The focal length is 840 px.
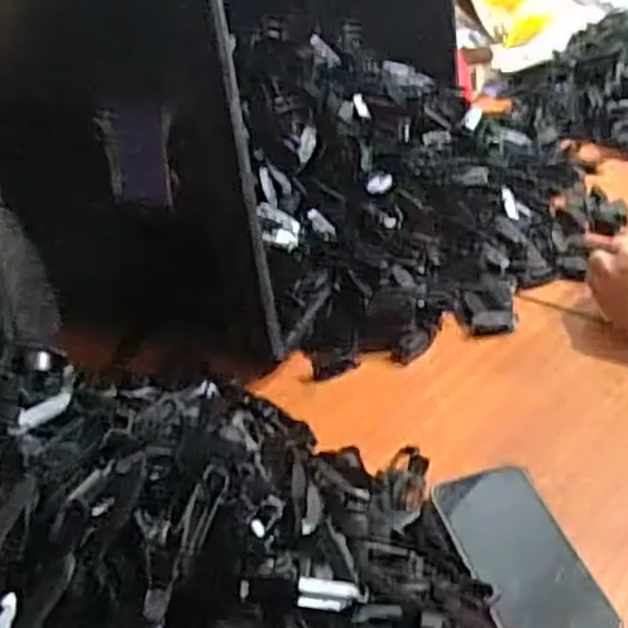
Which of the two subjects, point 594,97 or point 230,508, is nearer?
point 230,508

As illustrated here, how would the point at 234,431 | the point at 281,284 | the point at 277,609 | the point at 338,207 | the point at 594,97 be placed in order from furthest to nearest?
the point at 594,97 > the point at 338,207 > the point at 281,284 > the point at 234,431 > the point at 277,609

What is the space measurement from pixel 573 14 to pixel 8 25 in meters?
1.12

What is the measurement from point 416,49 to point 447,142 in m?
0.18

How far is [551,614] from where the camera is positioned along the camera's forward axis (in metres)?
0.55

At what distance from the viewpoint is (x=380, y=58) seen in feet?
3.66

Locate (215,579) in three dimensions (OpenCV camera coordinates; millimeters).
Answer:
(-57, 154, 504)

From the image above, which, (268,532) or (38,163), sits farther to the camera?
(38,163)

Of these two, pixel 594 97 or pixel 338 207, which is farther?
pixel 594 97

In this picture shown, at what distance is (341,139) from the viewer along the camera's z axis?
97.8 centimetres

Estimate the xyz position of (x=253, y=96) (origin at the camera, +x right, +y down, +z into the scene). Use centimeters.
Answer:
(-6.9, -24.7, 94.5)

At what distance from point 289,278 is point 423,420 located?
0.20 metres

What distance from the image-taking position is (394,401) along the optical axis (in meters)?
0.77

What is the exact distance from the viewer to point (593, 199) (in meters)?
1.06

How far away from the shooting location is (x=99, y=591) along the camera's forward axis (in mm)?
454

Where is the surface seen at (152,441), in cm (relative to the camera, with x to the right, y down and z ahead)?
(-9.9, 7.8, 52.6)

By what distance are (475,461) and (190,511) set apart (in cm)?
27.3

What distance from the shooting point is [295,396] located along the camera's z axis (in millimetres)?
774

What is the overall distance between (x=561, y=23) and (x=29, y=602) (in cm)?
146.5

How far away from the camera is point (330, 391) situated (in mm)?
783

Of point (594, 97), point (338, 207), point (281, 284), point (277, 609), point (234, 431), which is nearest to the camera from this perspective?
point (277, 609)

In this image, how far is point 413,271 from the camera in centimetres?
87.4

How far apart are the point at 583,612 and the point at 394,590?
0.411 ft
